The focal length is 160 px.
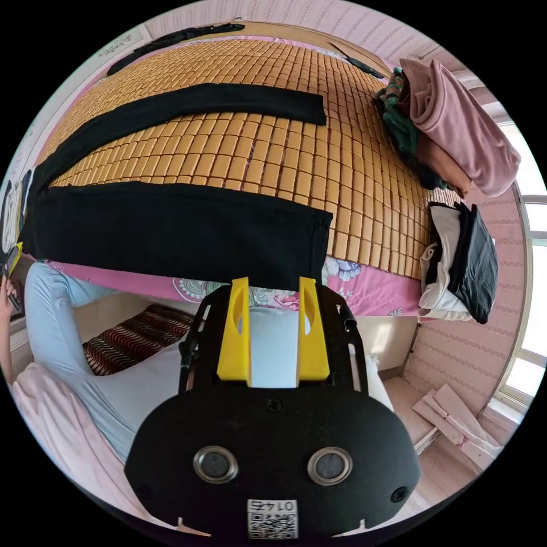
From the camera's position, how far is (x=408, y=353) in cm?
99.1

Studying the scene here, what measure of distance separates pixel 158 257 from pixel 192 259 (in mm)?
49

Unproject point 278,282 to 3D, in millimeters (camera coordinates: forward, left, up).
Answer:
(203, -5, -5)

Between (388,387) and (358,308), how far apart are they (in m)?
1.274

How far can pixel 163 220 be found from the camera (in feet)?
0.551

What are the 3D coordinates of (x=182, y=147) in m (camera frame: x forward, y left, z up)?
(0.165, 0.138, 0.196)

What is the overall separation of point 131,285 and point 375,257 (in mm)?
385

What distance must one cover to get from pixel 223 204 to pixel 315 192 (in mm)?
127

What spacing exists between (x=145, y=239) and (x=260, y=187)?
17.0 centimetres

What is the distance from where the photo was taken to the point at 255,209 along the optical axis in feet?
0.617

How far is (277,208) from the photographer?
0.192m

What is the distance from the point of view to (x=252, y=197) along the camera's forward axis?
186 millimetres

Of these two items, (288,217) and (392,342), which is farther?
(392,342)

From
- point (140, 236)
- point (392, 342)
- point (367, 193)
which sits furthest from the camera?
point (392, 342)

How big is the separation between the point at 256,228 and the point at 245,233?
0.049 ft

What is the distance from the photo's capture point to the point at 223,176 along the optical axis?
180mm

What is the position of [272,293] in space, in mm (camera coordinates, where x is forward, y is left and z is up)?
(220, 3, -21)

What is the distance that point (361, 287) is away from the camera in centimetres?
23.1

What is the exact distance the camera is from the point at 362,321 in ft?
2.798

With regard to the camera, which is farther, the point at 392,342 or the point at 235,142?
the point at 392,342

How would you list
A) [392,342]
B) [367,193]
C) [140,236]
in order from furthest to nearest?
[392,342] → [367,193] → [140,236]

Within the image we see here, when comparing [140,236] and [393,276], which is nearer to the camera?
[140,236]

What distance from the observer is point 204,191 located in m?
0.173
